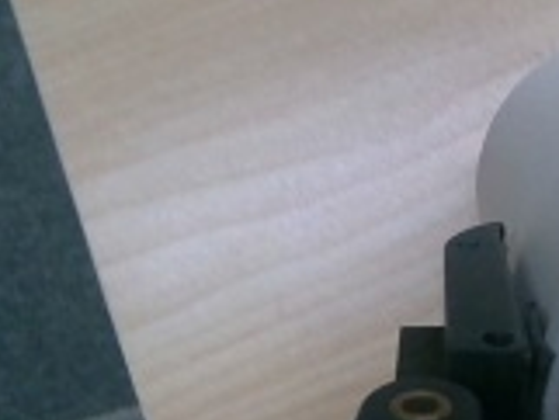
Operator: Estimate how far from the lens the point at 276,102 is.
Options: 21.9cm | 14.8cm
Robot: 21.9cm
Operator: How far is the point at 331,150 from where the picture was taken?
Options: 13.0cm | 35.2cm | 21.4cm | 57.9cm
Robot: 21.4cm
Operator: The point at 466,286 vs the point at 428,258: is the first one nearer the camera?
Options: Yes | No
Robot: Yes
Operator: Depth to the point at 140,237, please.
Options: 22.3cm | 36.7cm
Robot: 22.3cm
